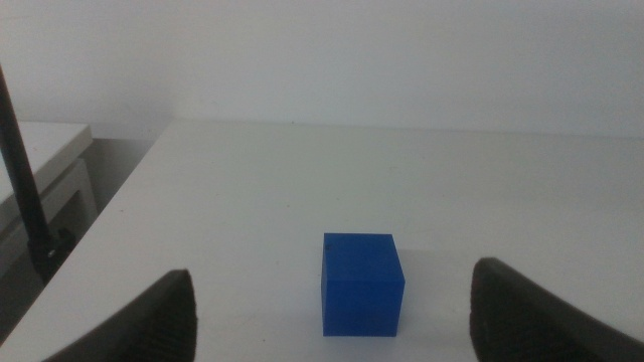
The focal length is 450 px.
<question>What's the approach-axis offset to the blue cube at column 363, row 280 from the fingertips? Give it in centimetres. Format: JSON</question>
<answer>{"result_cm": 14.2}</answer>
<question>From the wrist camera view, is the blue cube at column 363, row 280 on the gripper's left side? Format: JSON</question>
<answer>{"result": false}</answer>
